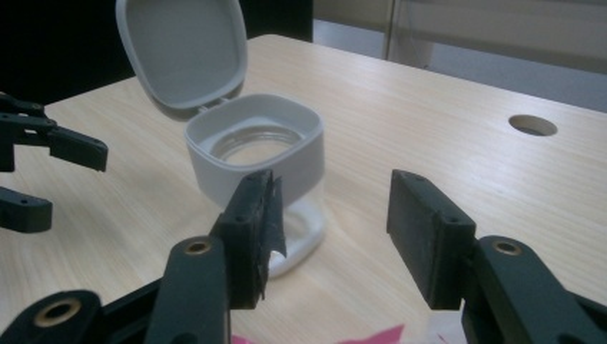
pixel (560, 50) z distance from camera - 1.265 metres
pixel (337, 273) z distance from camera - 0.223 metres
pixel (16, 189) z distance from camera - 0.308 metres
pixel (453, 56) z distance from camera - 2.203 metres
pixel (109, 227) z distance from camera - 0.264 metres
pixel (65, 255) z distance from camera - 0.243 metres
